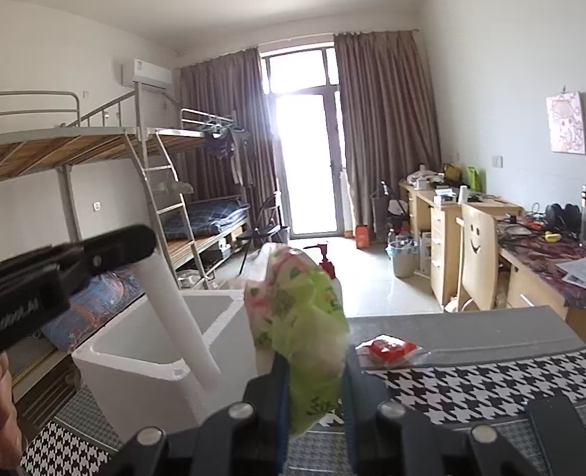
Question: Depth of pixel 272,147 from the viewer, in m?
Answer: 3.78m

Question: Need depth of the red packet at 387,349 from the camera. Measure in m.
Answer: 0.43m

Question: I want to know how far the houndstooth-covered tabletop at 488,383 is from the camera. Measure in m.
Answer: 0.33m

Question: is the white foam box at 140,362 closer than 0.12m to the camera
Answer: nope

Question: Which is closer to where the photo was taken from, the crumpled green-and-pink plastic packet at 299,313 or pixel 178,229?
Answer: the crumpled green-and-pink plastic packet at 299,313

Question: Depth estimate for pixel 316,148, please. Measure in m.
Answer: 3.86m

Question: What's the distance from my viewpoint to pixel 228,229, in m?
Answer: 3.39m

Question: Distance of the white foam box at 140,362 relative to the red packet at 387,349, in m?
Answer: 0.35m

